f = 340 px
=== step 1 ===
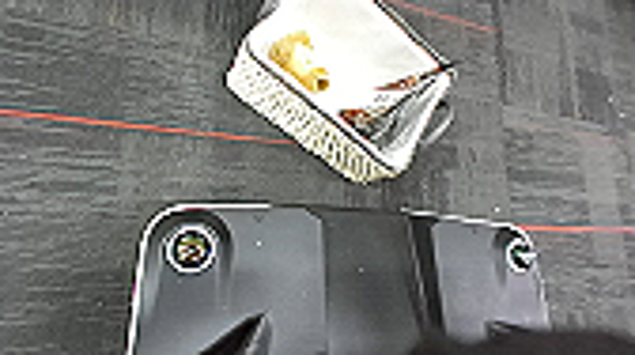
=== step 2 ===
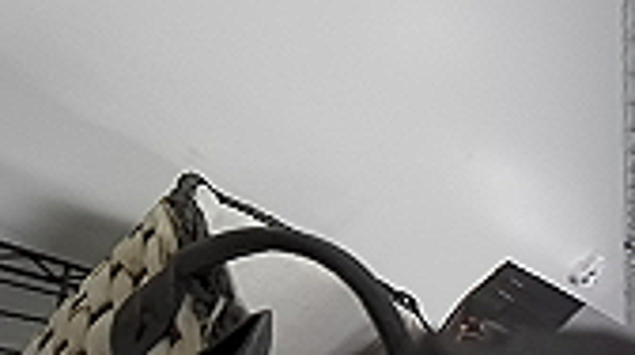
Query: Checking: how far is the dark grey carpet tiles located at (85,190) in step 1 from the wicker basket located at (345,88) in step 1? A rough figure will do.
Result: Approx. 582mm
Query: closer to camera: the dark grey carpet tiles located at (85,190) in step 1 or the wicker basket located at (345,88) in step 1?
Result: The dark grey carpet tiles
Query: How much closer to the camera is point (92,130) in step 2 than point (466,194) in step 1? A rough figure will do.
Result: 631mm
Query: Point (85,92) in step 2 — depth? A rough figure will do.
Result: Approx. 302mm
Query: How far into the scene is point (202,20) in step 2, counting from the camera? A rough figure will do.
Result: Approx. 315mm
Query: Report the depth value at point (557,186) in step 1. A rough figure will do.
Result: Approx. 1098mm
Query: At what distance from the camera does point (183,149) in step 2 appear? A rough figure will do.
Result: Approx. 360mm
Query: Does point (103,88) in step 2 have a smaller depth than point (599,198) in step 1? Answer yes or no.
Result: Yes
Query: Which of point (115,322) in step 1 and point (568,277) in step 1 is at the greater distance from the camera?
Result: Point (568,277) in step 1
